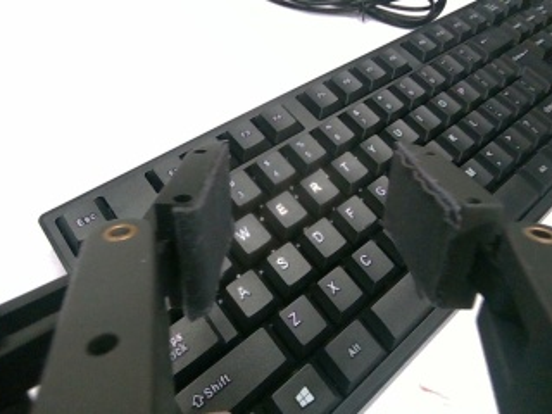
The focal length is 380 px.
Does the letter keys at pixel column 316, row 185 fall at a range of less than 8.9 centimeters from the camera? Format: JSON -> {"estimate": false}
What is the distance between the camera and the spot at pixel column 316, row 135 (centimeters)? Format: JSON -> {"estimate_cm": 18.1}
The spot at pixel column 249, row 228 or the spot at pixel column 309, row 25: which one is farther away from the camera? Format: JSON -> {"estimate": "spot at pixel column 309, row 25"}
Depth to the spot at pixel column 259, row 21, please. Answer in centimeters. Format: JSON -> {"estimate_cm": 25.1}
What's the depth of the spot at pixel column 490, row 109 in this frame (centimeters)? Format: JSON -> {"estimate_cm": 20.1}
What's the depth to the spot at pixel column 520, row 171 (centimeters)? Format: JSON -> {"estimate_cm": 18.4}
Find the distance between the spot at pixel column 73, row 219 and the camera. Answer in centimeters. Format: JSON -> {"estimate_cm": 14.2}
